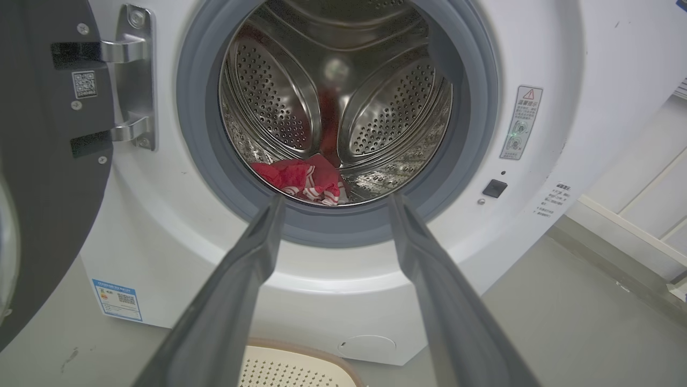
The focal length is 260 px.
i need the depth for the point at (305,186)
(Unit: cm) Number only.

49.5

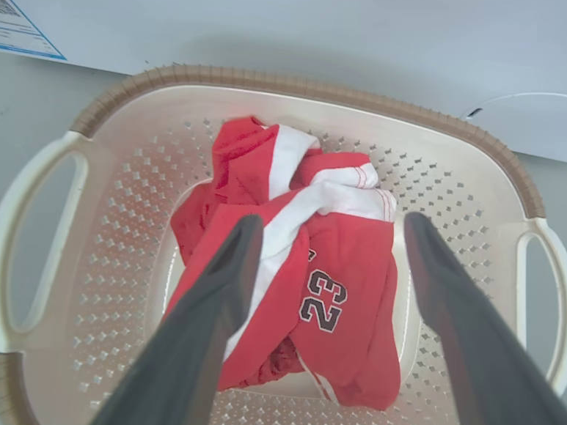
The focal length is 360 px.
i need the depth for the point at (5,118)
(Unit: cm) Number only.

38.8

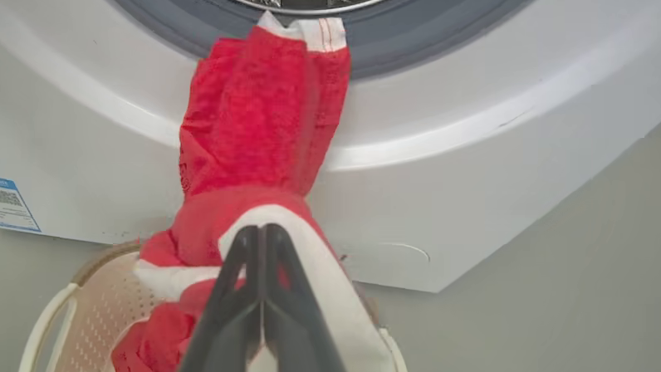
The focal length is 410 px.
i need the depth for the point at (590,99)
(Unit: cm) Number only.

32.6

